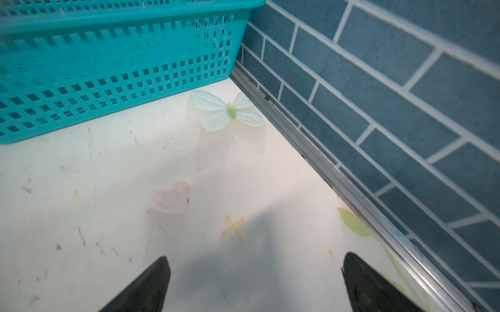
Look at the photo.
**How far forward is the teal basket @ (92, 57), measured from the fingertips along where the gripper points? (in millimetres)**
120

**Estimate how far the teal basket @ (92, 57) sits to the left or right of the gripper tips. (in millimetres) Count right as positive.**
-142

